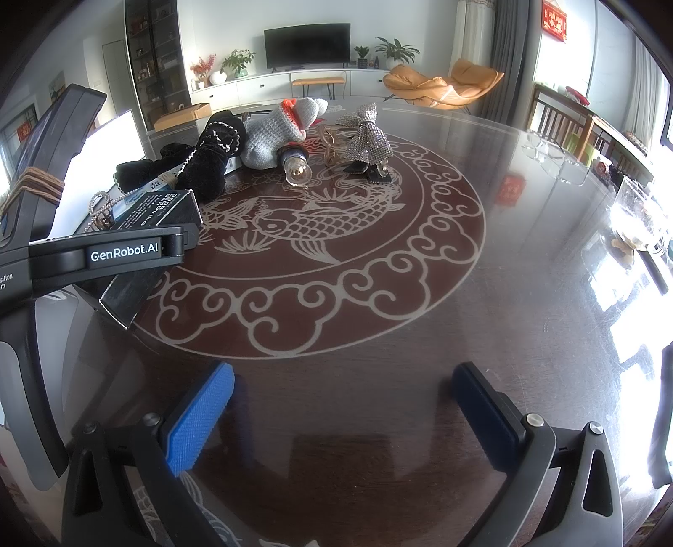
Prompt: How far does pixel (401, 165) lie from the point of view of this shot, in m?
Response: The depth of pixel (401, 165) is 0.240 meters.

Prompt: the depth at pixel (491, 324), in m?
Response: From the viewpoint of this photo, pixel (491, 324) is 0.130 meters away.

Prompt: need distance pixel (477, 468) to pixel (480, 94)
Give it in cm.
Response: The direct distance between pixel (477, 468) and pixel (480, 94) works out to 231.9 centimeters.

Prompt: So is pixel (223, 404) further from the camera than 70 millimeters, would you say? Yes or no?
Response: yes

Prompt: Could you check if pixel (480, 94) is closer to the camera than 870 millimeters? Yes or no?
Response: no

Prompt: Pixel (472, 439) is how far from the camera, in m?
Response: The estimated depth of pixel (472, 439) from the camera is 0.093 meters.

